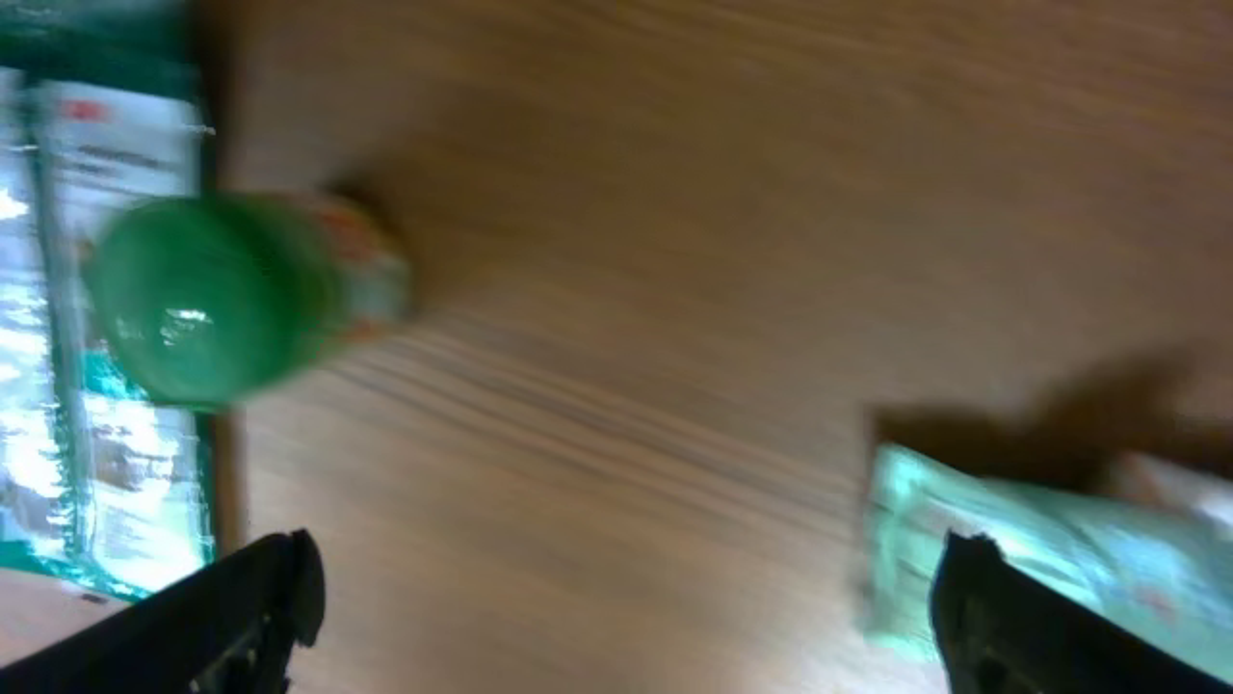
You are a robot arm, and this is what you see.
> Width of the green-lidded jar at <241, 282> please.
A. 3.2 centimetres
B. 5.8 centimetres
B. 5.8 centimetres
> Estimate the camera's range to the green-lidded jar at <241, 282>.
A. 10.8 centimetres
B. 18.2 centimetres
B. 18.2 centimetres
